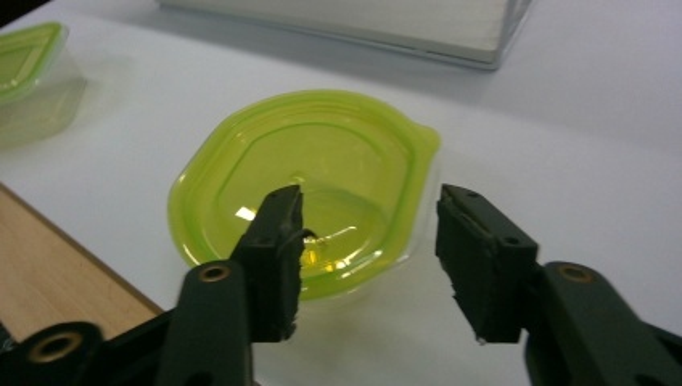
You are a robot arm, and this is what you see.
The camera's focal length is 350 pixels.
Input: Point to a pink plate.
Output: I don't see the pink plate anywhere in the frame.
Input: Depth reading at pixel (182, 23)? Give it in millimetres. Tell me briefly.
Output: Close to 379 millimeters.
